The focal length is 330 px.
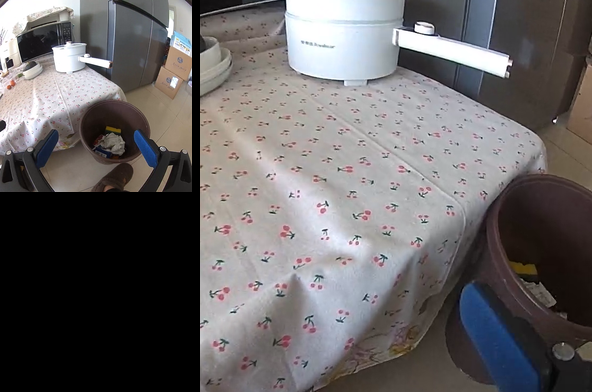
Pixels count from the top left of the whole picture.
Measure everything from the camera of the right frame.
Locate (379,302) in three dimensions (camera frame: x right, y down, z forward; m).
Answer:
(-0.012, 0.095, 0.285)

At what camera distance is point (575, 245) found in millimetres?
499

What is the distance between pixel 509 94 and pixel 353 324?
728 mm

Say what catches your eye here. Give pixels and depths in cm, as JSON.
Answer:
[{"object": "table", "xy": [283, 187], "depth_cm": 34.5}, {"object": "white electric pot", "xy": [342, 28], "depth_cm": 47.9}]

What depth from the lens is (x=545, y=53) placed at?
0.831m

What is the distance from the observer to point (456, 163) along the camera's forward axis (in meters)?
0.409

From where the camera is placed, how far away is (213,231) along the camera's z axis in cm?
28.6

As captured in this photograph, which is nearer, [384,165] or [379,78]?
[384,165]

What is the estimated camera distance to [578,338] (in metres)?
0.293

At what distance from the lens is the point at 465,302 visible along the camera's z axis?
0.361ft

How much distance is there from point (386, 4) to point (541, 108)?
0.761 m

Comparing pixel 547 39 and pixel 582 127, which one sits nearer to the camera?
pixel 547 39

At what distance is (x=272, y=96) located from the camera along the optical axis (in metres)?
0.495

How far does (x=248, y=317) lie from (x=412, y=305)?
189 millimetres

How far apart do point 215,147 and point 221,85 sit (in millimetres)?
195

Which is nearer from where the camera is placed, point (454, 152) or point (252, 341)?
point (252, 341)

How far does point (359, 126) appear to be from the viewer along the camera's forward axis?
449 mm

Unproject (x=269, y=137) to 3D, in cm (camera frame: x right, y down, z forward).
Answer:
(-16.4, -7.8, 40.0)
